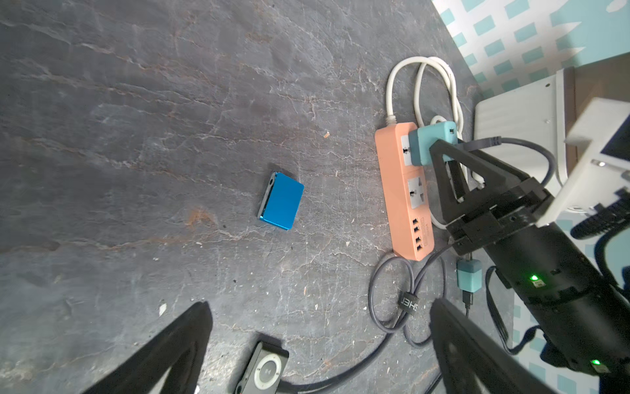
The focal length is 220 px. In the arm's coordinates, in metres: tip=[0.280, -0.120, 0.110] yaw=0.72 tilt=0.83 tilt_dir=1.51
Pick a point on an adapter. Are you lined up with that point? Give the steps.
Adapter: pixel (431, 142)
Spot straight below the gripper: (242, 270)
Gap right in the image ≈ 0.187 m
Gap up in the image ≈ 0.113 m
Image right, in the arm's axes = (cos(yaw), sin(yaw)) = (cos(0.72), sin(0.72)) = (0.752, 0.659)
Image up, in the arm's axes = (-sin(yaw), cos(yaw)) = (-0.659, 0.752)
Move = gap right × image right + gap up × image up = 0.187 × (0.752, 0.659) + 0.113 × (-0.659, 0.752) = (0.066, 0.208) m
Goal = tip + move = (0.280, -0.120) + (0.066, 0.208) = (0.346, 0.088) m
Length of the move = √(0.066² + 0.208²) = 0.218 m
Lined up (within 0.02 m)? 0.218 ≥ 0.02, so no
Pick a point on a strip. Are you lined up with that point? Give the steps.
Strip: pixel (402, 205)
Spot straight below the gripper: (242, 270)
Gap right in the image ≈ 0.177 m
Gap up in the image ≈ 0.048 m
Image right, in the arm's axes = (cos(yaw), sin(yaw)) = (cos(0.72), sin(0.72)) = (0.752, 0.659)
Image up, in the arm's axes = (-sin(yaw), cos(yaw)) = (-0.659, 0.752)
Move = gap right × image right + gap up × image up = 0.177 × (0.752, 0.659) + 0.048 × (-0.659, 0.752) = (0.101, 0.153) m
Goal = tip + move = (0.280, -0.120) + (0.101, 0.153) = (0.381, 0.033) m
Length of the move = √(0.101² + 0.153²) = 0.183 m
Lined up (within 0.02 m)? 0.183 ≥ 0.02, so no
